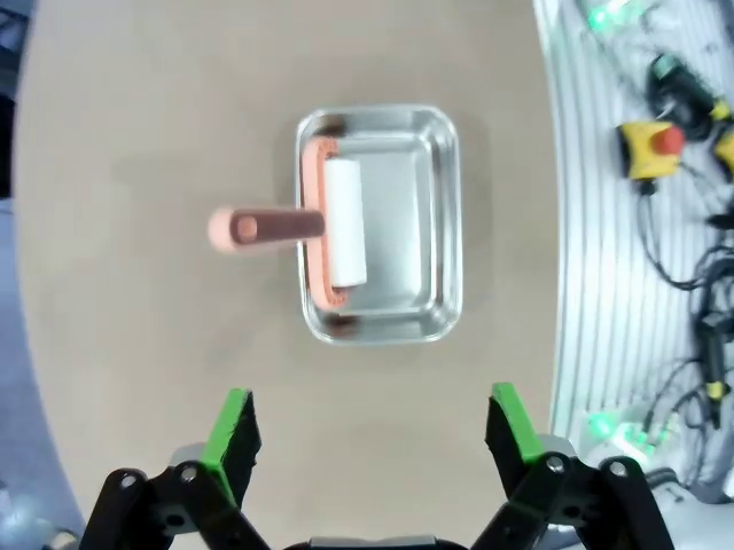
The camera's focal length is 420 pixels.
which is nearer, the roller handle near (263, 226) or point (687, 83)
The roller handle near (263, 226)
distance from camera to point (92, 122), in centimetres?
34.6 centimetres
Depth estimate for point (187, 230), please. Give it in centimetres.
36.6 centimetres
How far away from the viewer does point (186, 179) sit, in centimetres?
36.0 centimetres
